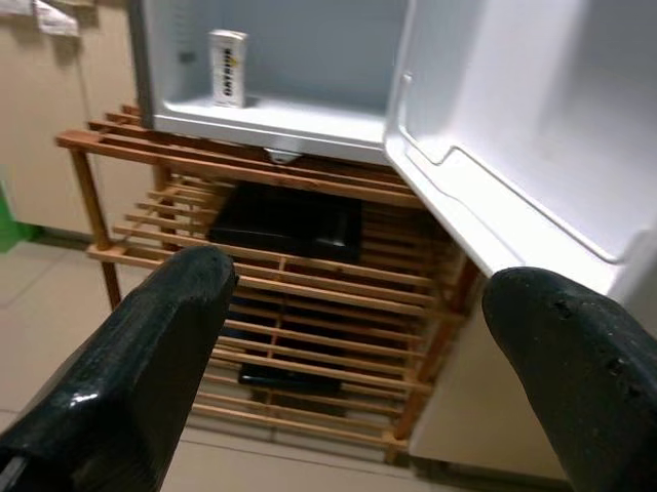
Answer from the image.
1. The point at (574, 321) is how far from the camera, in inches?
About 2.8 inches.
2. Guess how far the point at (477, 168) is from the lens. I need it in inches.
About 14.2 inches.
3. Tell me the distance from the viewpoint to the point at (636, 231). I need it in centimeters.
About 21.3 centimeters.
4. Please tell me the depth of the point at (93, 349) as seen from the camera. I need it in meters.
About 0.060 meters.
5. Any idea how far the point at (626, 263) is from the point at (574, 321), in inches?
About 5.8 inches.
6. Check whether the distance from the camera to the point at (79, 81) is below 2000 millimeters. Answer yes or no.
Yes.
